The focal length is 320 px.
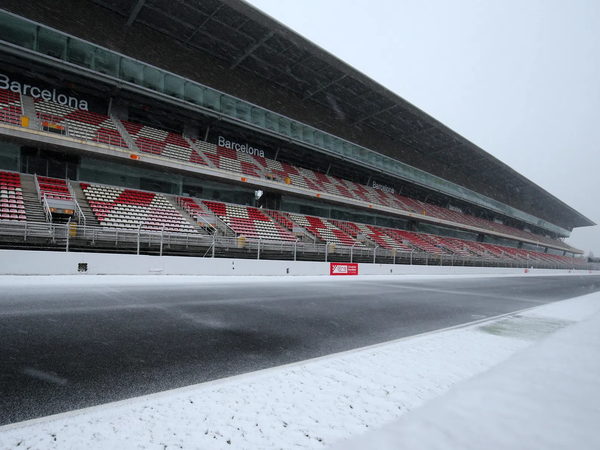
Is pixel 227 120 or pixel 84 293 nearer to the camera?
pixel 84 293

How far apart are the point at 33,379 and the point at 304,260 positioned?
13186mm

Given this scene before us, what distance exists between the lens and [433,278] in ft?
55.9

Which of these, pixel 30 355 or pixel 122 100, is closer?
pixel 30 355

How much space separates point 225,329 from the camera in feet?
12.4

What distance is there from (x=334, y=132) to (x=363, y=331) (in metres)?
24.4

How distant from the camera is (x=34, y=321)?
3736mm

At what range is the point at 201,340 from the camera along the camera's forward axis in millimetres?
3281

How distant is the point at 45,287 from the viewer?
678 centimetres

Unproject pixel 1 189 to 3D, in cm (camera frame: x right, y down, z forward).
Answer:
(-1140, -136, 1227)

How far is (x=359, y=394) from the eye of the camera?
198cm

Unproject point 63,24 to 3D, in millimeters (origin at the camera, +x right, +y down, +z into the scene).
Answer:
(-11592, -9855, 15732)

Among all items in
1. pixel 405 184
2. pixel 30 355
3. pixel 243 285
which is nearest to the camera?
pixel 30 355

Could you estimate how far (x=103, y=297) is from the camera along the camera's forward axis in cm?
576

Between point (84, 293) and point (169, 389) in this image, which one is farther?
point (84, 293)

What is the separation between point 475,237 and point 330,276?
114 ft

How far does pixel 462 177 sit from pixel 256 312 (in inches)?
1684

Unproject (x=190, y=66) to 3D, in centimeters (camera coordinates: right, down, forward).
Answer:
(-676, -980, 1961)

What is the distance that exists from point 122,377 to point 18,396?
0.55m

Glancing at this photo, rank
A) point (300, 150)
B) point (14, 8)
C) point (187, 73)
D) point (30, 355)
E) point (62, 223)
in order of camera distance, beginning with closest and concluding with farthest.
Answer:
point (30, 355) < point (62, 223) < point (14, 8) < point (187, 73) < point (300, 150)

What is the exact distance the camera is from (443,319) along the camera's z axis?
16.6ft

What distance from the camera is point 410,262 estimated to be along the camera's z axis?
19977 mm

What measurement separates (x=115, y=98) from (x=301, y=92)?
12622 mm
